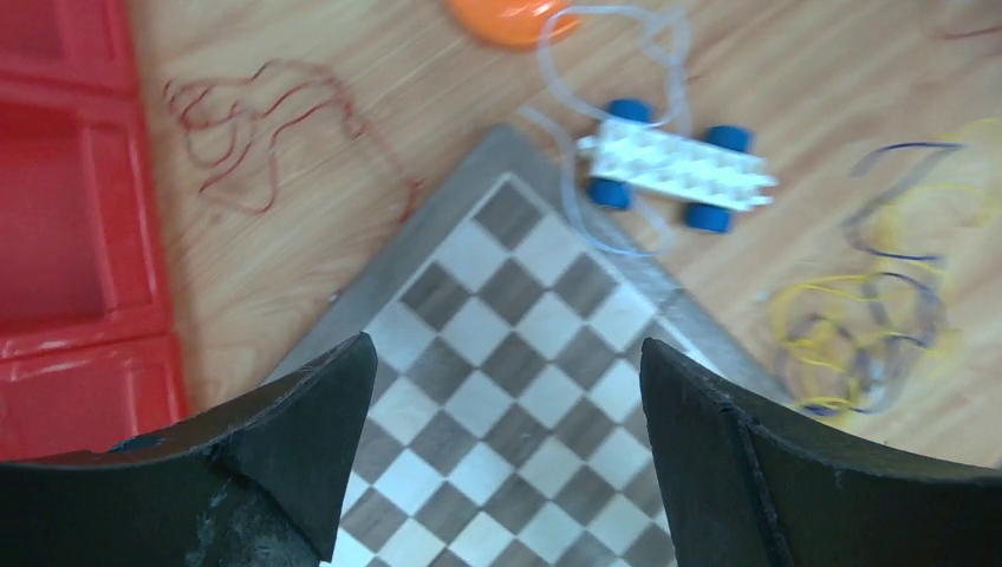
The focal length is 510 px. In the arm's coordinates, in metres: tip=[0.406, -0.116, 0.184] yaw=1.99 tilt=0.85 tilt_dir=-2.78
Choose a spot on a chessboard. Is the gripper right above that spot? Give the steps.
Chessboard: at (521, 297)
Spot straight below the gripper: (490, 308)
Offset right in the picture ≈ 0.018 m
Offset up in the picture ≈ 0.006 m
Picture right, in the arm's axes = (cos(yaw), sin(yaw)) = (cos(1.99), sin(1.99)) = (-0.407, 0.913)
Picture up, in the arm's axes = (-sin(yaw), cos(yaw)) = (-0.913, -0.407)
Move = offset right × picture right + offset up × picture up = 0.018 × (-0.407, 0.913) + 0.006 × (-0.913, -0.407) = (-0.013, 0.014) m
Target = tip + move = (0.406, -0.116) + (-0.013, 0.014) = (0.393, -0.102) m
Length of the move = √((-0.013)² + 0.014²) = 0.019 m
Lined up (within 0.02 m)? 0.019 < 0.02, so yes
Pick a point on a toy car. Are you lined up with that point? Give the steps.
Toy car: at (678, 165)
Spot straight below the gripper: (490, 308)
Offset right in the picture ≈ 0.107 m
Offset up in the picture ≈ 0.083 m
Picture right, in the arm's axes = (cos(yaw), sin(yaw)) = (cos(1.99), sin(1.99)) = (-0.407, 0.913)
Picture up, in the arm's axes = (-sin(yaw), cos(yaw)) = (-0.913, -0.407)
Move = offset right × picture right + offset up × picture up = 0.107 × (-0.407, 0.913) + 0.083 × (-0.913, -0.407) = (-0.119, 0.064) m
Target = tip + move = (0.406, -0.116) + (-0.119, 0.064) = (0.287, -0.052) m
Length of the move = √((-0.119)² + 0.064²) = 0.135 m
Lined up (within 0.02 m)? 0.135 ≥ 0.02, so no
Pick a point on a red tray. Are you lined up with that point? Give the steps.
Red tray: at (72, 213)
Spot straight below the gripper: (490, 308)
Offset right in the picture ≈ -0.236 m
Offset up in the picture ≈ 0.051 m
Picture right, in the arm's axes = (cos(yaw), sin(yaw)) = (cos(1.99), sin(1.99)) = (-0.407, 0.913)
Picture up, in the arm's axes = (-sin(yaw), cos(yaw)) = (-0.913, -0.407)
Move = offset right × picture right + offset up × picture up = -0.236 × (-0.407, 0.913) + 0.051 × (-0.913, -0.407) = (0.049, -0.236) m
Target = tip + move = (0.406, -0.116) + (0.049, -0.236) = (0.455, -0.352) m
Length of the move = √(0.049² + (-0.236)²) = 0.241 m
Lined up (within 0.02 m)? 0.241 ≥ 0.02, so no
